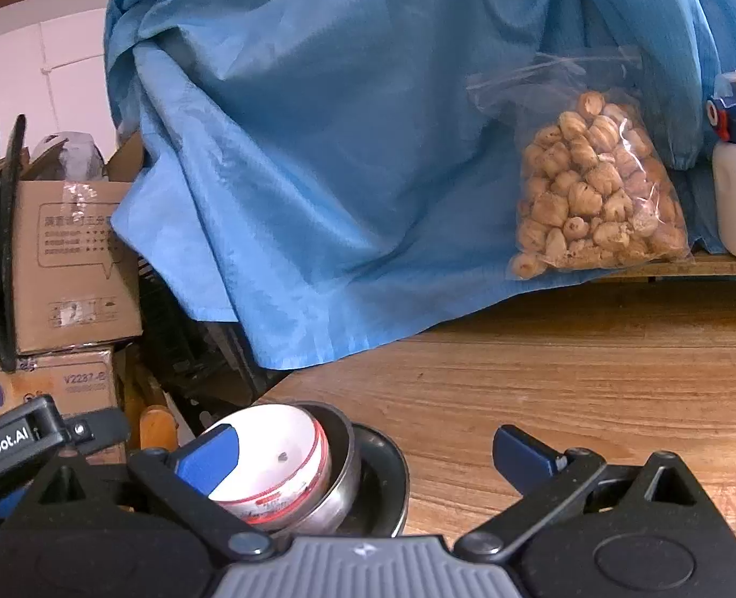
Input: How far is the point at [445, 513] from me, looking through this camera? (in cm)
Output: 21.6 centimetres
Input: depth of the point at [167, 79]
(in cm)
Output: 38.9 centimetres
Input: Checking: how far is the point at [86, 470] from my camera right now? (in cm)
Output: 6.5 centimetres
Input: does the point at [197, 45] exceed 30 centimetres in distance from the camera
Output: yes
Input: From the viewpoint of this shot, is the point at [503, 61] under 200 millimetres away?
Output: no
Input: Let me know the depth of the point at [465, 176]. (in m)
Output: 0.443 metres
